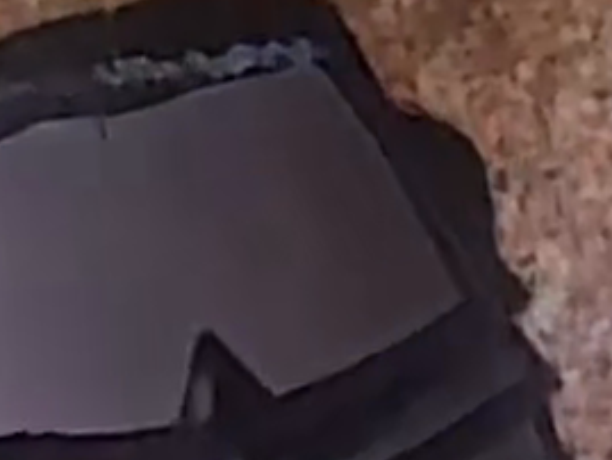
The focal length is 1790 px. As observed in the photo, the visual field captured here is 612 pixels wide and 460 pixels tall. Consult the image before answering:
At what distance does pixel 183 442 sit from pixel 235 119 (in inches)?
2.34

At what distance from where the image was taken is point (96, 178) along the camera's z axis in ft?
1.077

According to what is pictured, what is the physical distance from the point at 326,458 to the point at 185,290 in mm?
41

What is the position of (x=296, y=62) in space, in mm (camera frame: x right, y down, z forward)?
(-2, -31, 329)

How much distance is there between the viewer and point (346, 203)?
32.8cm

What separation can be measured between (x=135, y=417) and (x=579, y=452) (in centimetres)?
8.7

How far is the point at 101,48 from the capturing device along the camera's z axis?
13.29 inches

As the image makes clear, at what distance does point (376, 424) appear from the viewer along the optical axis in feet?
1.098

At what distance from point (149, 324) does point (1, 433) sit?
32 millimetres

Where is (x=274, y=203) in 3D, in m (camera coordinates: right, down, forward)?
(-0.006, -0.005, 0.329)

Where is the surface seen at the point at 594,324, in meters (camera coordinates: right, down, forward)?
(0.057, 0.019, 0.349)

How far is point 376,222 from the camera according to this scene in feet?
1.078

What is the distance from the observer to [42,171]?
32.9 cm

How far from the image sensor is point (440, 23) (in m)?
0.350

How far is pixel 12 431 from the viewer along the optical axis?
323 mm

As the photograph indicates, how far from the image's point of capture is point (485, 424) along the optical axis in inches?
13.38

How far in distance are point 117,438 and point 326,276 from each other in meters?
0.047
